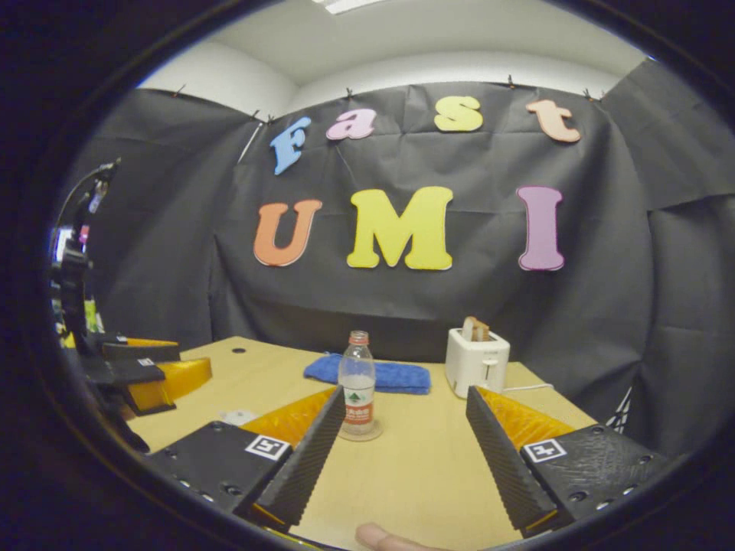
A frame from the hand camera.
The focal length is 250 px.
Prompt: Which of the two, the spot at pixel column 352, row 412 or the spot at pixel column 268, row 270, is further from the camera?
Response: the spot at pixel column 268, row 270

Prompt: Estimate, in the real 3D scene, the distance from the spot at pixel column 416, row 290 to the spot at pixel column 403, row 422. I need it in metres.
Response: 0.447 m

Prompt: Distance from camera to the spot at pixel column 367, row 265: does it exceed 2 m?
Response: nope

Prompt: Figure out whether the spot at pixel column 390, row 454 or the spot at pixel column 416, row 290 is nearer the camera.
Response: the spot at pixel column 390, row 454

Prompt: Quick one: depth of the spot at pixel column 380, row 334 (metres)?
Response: 0.798 m

